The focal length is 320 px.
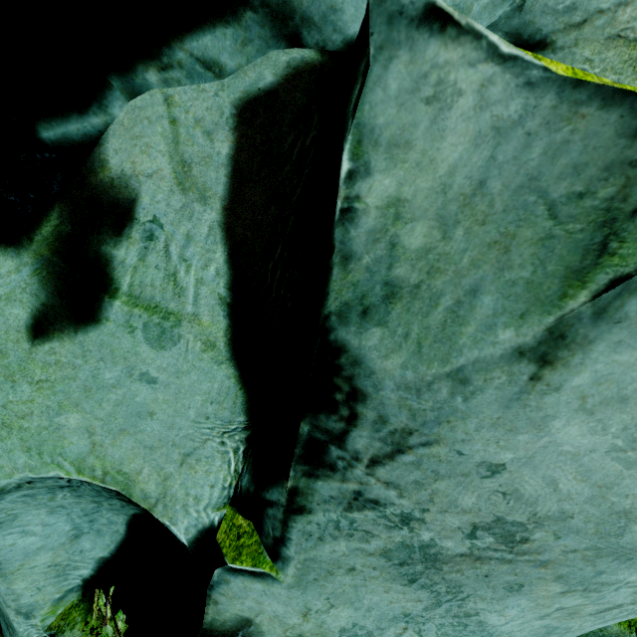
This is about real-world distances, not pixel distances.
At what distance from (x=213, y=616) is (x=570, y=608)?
141cm

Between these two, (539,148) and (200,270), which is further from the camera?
(200,270)

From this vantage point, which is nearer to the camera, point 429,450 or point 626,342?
point 626,342

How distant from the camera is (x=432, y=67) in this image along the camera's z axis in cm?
78

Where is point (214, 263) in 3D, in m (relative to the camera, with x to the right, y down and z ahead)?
(-0.42, -0.22, 1.27)

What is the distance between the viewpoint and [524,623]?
48.6 inches

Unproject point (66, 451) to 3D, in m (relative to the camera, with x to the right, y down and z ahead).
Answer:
(-1.06, 0.56, 1.34)

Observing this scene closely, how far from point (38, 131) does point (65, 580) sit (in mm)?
2828

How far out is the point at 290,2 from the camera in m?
1.02

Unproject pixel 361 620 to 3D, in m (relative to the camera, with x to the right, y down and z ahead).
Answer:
(0.17, 1.21, 1.28)

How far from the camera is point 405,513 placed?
1029 mm

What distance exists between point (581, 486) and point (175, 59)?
1871 mm

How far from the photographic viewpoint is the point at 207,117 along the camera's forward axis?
1.21 m

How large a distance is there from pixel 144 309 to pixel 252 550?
3.47 feet

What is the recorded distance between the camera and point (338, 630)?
1.30 metres

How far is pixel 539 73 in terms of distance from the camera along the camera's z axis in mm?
729

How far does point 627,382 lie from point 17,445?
2.10m

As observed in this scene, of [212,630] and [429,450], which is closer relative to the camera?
[429,450]

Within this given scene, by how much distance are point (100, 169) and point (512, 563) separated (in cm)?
206

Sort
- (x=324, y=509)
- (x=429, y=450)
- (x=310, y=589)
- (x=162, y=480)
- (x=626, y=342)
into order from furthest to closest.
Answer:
1. (x=162, y=480)
2. (x=310, y=589)
3. (x=324, y=509)
4. (x=429, y=450)
5. (x=626, y=342)

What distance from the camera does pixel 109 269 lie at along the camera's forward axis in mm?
1271

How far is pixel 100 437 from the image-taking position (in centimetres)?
133

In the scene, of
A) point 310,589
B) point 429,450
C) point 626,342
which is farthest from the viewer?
point 310,589
